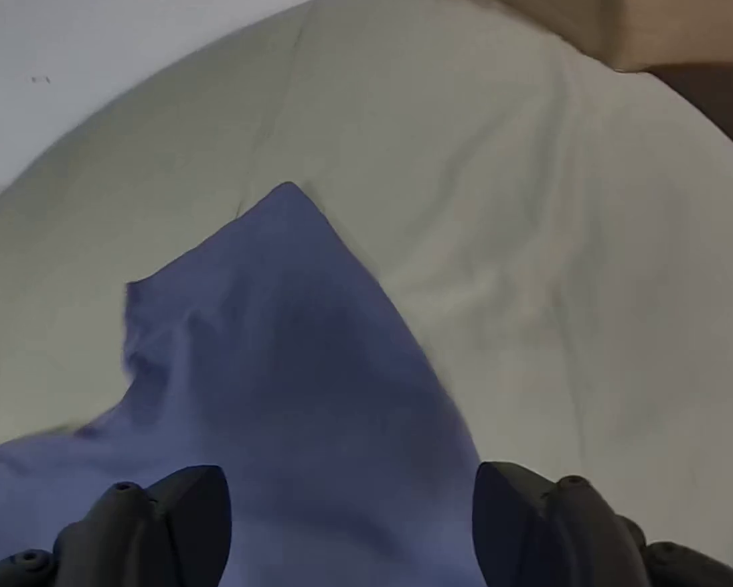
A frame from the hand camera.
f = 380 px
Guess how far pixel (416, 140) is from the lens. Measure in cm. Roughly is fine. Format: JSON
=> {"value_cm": 29}
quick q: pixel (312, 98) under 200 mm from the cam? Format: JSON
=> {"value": false}
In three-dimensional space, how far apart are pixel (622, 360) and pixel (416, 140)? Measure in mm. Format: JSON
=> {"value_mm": 220}
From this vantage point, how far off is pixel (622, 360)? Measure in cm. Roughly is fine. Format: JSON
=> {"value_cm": 17}
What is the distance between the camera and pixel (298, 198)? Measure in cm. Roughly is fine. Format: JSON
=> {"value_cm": 28}
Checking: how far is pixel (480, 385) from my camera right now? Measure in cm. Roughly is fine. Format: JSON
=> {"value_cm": 18}
